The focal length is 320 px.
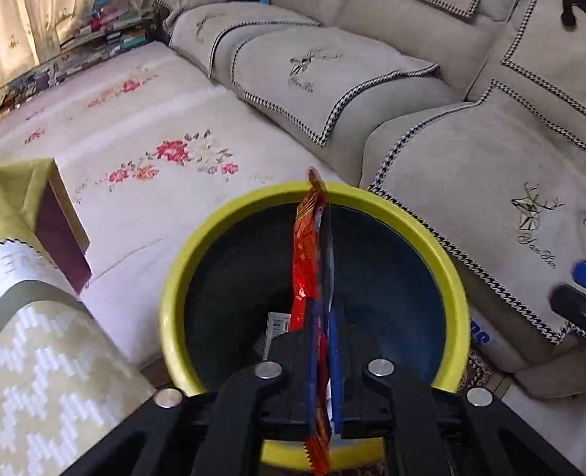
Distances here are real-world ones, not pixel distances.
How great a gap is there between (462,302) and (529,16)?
1.141 metres

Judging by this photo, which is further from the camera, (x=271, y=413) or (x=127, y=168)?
(x=127, y=168)

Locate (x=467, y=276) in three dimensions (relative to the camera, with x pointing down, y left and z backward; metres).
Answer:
(0.093, -0.403, -0.651)

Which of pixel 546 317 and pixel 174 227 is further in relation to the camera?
pixel 174 227

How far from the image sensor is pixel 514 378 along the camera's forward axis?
2.206ft

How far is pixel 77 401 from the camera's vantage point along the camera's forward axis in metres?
0.128

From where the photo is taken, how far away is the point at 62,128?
3.789 feet

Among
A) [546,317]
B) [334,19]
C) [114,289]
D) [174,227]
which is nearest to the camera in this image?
[546,317]

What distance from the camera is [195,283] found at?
24.2 cm

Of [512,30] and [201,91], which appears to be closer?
[512,30]

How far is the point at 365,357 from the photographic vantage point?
8.5cm

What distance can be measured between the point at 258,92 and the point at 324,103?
0.321m

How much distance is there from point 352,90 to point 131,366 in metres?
0.819

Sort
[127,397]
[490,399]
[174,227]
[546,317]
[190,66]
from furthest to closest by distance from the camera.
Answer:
[190,66]
[174,227]
[546,317]
[127,397]
[490,399]

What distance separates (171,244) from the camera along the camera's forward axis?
2.628 ft

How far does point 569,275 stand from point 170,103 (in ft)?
4.960

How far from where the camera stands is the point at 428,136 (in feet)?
2.220

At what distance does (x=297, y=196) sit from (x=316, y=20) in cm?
148.8

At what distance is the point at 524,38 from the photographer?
0.698m

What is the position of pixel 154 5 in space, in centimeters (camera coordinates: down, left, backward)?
(-151.6, 95.7, -152.6)

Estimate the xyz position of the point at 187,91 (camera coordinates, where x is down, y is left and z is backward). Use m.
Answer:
(-0.663, 0.495, -1.284)

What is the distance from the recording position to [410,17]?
0.969 m

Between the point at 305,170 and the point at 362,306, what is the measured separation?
68.6 centimetres
